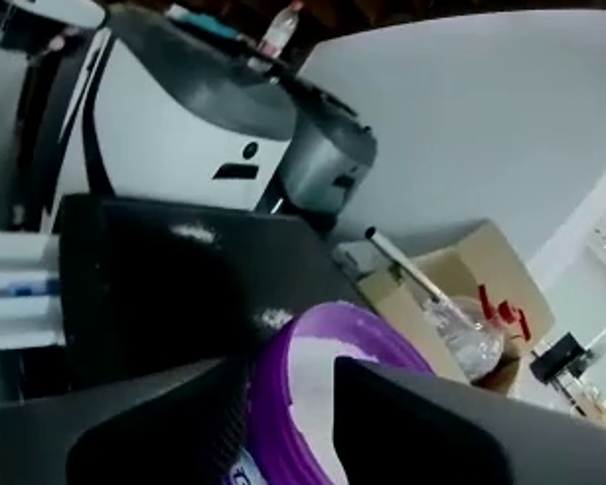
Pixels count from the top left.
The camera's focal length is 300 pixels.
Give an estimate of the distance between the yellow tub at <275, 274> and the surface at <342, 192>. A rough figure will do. Not visible
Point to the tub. <297, 440>
